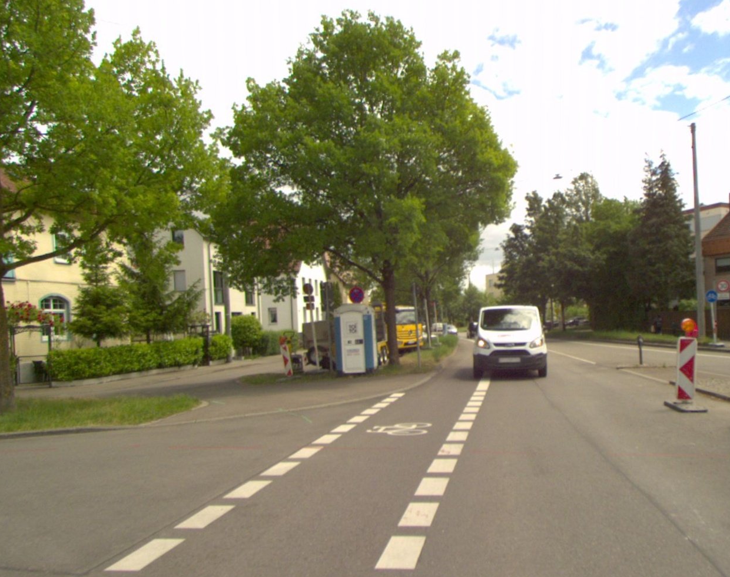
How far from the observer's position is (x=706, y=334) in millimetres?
28801

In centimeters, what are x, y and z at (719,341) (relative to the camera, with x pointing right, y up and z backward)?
(2026, -292, -2731)

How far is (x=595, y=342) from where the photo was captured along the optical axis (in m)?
38.6

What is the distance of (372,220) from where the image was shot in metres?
17.9

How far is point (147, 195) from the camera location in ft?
40.8

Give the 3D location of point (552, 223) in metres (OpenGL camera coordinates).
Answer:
(20.24, 6.97, -54.86)

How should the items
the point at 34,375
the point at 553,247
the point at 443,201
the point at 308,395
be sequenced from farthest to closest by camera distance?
the point at 553,247 > the point at 34,375 > the point at 443,201 > the point at 308,395

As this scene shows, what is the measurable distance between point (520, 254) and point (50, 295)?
1996 inches

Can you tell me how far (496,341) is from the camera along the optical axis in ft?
47.2

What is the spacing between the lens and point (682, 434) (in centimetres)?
706

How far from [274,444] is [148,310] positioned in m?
19.9

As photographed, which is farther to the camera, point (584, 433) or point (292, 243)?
point (292, 243)

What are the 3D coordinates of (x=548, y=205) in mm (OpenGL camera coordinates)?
(19989, 8936, -55461)

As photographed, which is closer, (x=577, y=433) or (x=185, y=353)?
(x=577, y=433)

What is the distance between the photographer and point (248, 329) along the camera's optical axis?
3701 cm

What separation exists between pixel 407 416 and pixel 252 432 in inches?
101

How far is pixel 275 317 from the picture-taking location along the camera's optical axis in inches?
2140

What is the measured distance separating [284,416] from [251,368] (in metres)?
19.7

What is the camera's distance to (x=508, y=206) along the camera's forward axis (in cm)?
1866

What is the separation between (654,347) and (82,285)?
1162 inches

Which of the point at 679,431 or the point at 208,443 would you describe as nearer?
the point at 679,431

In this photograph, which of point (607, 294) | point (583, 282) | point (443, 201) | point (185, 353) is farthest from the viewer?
point (607, 294)

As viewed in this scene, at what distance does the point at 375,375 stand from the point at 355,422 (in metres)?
7.86
